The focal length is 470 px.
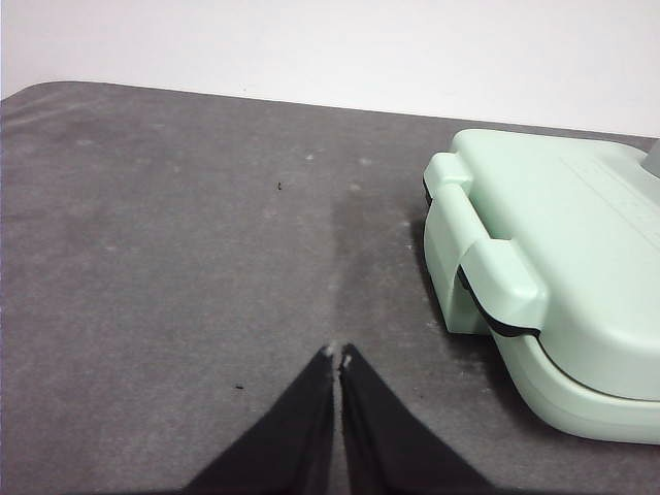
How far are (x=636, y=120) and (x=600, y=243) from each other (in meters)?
0.61

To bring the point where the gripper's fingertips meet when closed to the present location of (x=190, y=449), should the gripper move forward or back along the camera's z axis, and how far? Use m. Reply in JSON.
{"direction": "forward", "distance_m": 0.096}

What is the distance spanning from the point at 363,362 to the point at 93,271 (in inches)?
10.67

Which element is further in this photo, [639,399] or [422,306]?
[422,306]

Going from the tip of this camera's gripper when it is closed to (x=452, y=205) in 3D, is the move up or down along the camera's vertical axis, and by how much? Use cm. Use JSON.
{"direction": "up", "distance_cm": 5.7}

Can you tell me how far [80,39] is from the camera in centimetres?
62.6

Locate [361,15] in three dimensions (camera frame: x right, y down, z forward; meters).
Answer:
(0.031, -0.308, 0.625)

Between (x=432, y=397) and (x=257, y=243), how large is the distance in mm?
179

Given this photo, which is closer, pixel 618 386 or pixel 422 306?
pixel 618 386

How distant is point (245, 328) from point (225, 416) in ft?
0.20

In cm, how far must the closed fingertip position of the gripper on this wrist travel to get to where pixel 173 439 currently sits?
14.0

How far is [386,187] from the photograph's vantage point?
0.48 metres

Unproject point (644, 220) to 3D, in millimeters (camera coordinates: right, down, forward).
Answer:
(177, -16, 273)

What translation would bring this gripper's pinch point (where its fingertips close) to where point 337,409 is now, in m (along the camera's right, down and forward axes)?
(-0.001, 0.055, 0.123)

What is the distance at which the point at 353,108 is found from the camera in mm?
688

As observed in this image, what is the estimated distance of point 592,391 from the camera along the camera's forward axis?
0.662ft

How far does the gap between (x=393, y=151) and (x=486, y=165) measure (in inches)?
9.77

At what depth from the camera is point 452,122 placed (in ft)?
2.25

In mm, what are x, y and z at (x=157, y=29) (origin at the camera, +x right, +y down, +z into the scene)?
(-239, -290, 623)

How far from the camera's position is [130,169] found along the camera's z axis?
1.461 feet

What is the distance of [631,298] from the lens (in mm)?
208

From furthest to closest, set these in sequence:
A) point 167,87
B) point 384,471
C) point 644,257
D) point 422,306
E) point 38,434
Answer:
point 167,87, point 422,306, point 644,257, point 38,434, point 384,471

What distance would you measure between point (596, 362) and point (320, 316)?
161 millimetres

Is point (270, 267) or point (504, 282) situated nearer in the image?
point (504, 282)

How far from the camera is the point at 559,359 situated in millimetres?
209

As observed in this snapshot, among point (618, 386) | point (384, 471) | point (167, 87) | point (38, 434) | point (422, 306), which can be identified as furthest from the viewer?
point (167, 87)

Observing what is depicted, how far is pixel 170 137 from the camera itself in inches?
20.58
